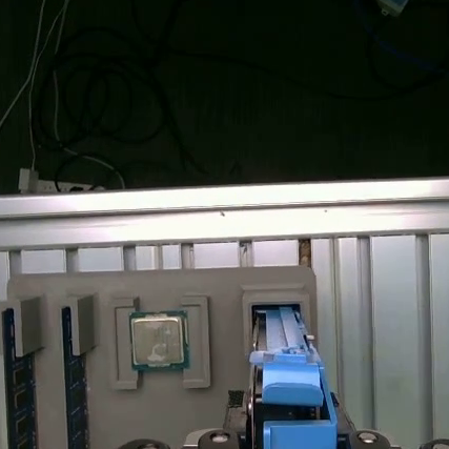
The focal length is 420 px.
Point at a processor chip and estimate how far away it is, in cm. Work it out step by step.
Position in the image: (158, 332)
Edge pixels: (158, 312), (159, 367)
Size in the image = sqrt((159 - 158)^2 + (367 - 312)^2) = 55 px
Actual size: about 3.5 cm
Depth = focal length * actual size / size in the image = 420 * 3.5 / 55 = 26.7 cm
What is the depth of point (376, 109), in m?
1.124
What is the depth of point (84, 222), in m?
0.287
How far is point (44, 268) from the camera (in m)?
0.286
